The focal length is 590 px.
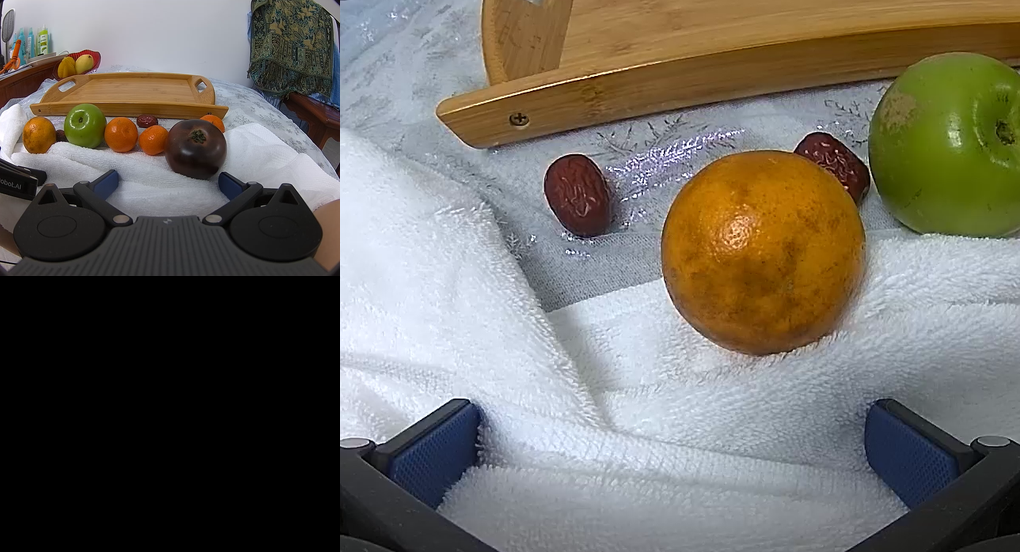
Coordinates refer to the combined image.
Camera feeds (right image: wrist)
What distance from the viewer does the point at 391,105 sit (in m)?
0.289

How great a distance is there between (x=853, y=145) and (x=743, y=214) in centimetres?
8.9

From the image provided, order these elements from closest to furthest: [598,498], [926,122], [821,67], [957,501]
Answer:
[957,501] < [598,498] < [926,122] < [821,67]

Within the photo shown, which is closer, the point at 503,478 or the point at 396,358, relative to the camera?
the point at 503,478

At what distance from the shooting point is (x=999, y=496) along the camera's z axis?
0.247 ft

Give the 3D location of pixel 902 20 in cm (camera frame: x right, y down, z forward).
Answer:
(8.5, -9.7, 19.9)

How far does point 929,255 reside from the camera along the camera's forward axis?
15.2 centimetres

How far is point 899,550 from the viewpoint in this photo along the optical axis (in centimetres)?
6.5

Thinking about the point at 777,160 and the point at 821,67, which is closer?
the point at 777,160

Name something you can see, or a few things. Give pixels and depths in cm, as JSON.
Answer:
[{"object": "speckled orange", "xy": [762, 250], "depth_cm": 13.2}, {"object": "white towel", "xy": [380, 281], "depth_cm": 17.0}, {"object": "green apple", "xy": [962, 144], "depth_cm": 14.1}]

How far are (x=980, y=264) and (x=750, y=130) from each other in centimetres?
10.1

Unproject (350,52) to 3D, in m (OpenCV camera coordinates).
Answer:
(-0.242, -0.163, 0.362)

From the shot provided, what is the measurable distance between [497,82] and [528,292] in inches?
4.16

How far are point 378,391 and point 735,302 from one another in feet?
0.325

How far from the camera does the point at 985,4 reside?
0.233m

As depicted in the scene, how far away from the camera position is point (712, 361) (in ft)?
0.498

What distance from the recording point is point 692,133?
217mm

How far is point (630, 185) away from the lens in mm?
207
